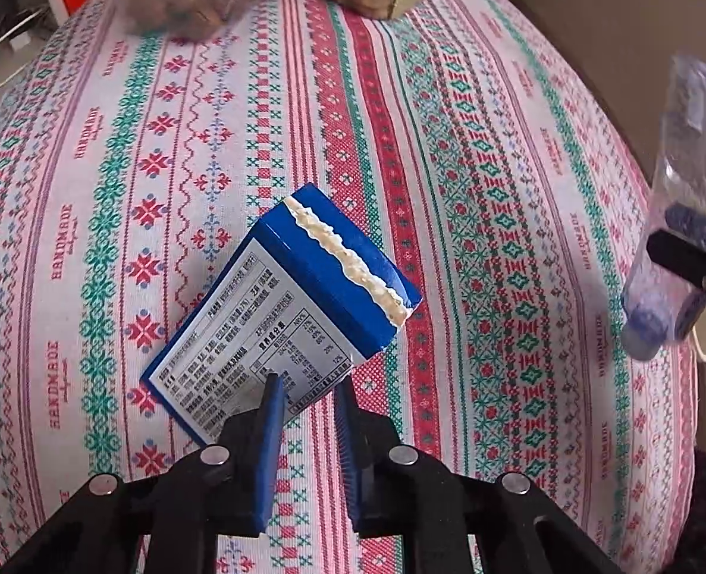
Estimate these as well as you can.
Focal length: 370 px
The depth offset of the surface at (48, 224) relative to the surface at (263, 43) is -0.057 metres.
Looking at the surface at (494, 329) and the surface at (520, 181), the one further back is the surface at (520, 181).
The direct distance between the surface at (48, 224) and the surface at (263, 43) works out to 0.171 metres.
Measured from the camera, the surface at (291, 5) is 0.211 metres away.
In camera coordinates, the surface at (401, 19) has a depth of 0.238 metres.
